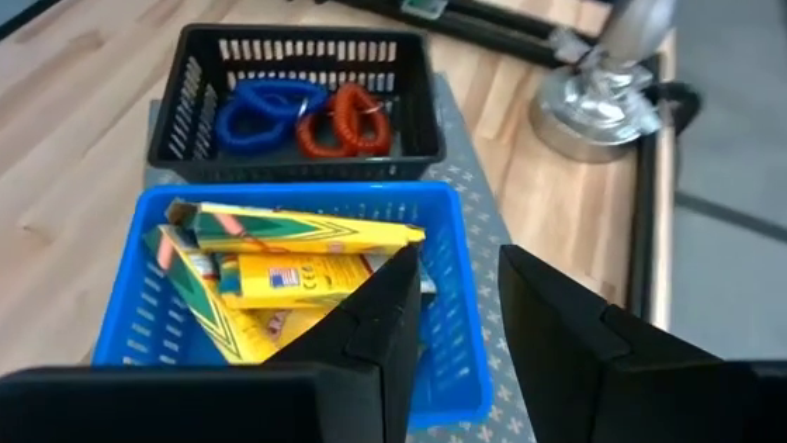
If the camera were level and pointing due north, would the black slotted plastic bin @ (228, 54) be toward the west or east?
west
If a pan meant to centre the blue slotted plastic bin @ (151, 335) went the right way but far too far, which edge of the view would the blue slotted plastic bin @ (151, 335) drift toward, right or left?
right
